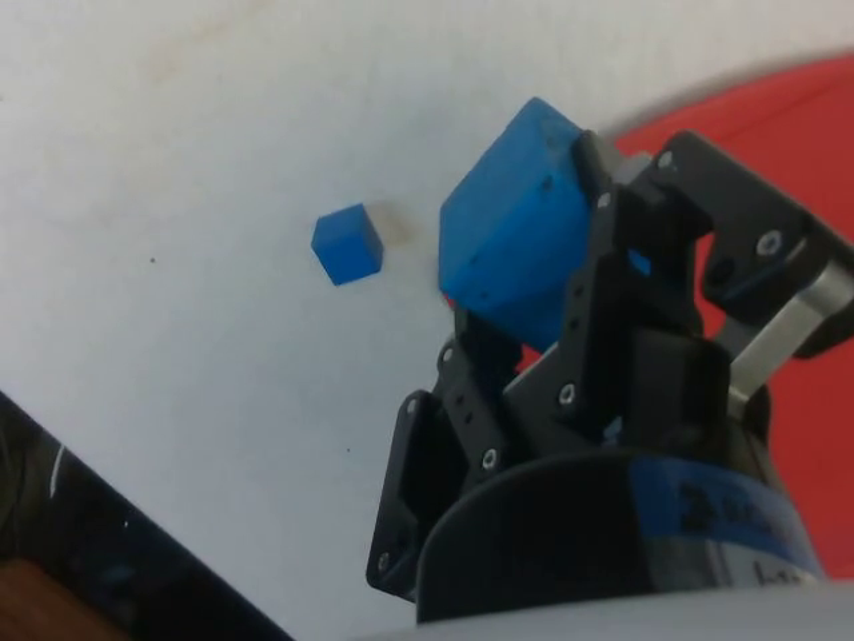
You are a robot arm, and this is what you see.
**Question:** One statement says the tray located at (789, 148) is right of the image centre; another says it is left. Which should be rejected, the first or the second? Answer in JSON.
**Answer:** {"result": "the second"}

**Question:** To fix the centring error on the tray located at (789, 148), should the camera be rotated right or left? Answer in JSON.
**Answer:** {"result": "right"}

